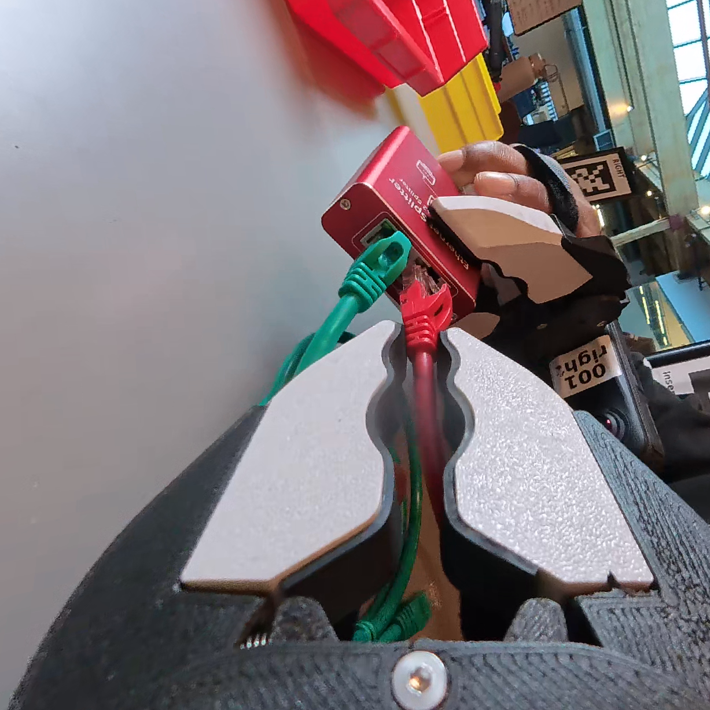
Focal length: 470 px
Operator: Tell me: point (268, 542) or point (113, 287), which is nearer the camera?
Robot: Point (268, 542) is closer.
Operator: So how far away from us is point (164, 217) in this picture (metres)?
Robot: 0.169 meters.
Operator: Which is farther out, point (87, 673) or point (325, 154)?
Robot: Point (325, 154) lies farther out.
